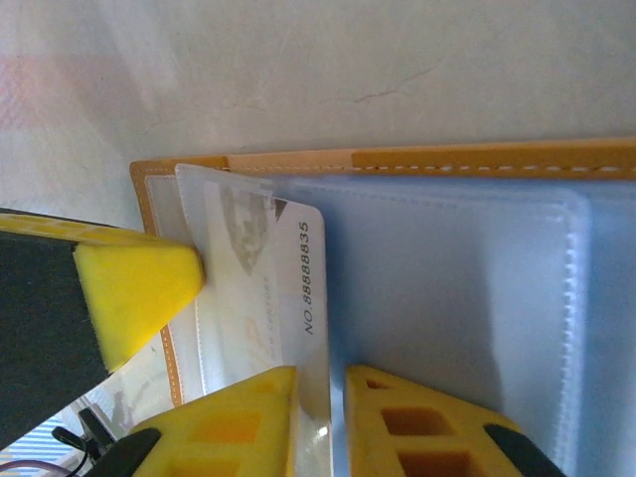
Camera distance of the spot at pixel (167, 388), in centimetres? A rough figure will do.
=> 21 cm.
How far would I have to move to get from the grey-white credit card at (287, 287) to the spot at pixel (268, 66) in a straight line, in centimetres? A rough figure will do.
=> 5 cm.
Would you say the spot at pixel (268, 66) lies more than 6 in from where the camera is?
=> No.
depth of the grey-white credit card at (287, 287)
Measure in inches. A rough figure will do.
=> 4 in.
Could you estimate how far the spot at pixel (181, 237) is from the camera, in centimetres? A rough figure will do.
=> 14 cm.
